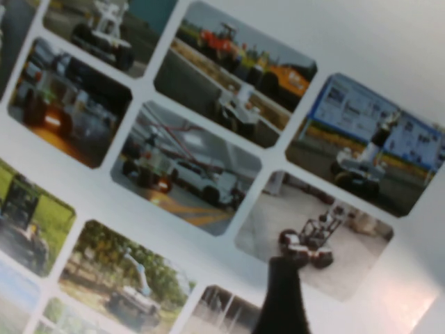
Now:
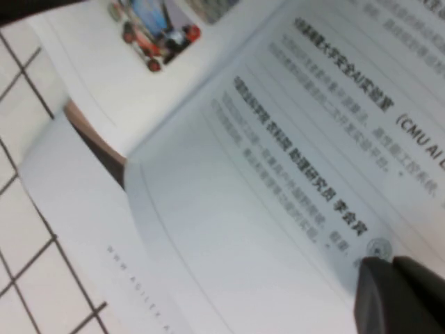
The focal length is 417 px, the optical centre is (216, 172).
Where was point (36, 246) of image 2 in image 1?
out of view
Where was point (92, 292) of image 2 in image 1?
out of view
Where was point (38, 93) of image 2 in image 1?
out of view
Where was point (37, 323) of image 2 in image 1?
out of view
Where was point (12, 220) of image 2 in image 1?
out of view
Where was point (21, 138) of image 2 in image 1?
out of view
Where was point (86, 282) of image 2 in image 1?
out of view
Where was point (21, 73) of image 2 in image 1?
out of view
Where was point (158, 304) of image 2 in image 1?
out of view
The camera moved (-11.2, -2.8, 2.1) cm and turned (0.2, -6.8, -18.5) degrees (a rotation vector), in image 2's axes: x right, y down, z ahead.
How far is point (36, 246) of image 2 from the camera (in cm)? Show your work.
In image 1: out of view, so can't triangulate
Depth ≈ 24.3 cm
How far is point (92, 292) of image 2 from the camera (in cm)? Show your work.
In image 1: out of view, so can't triangulate
Depth ≈ 22.4 cm
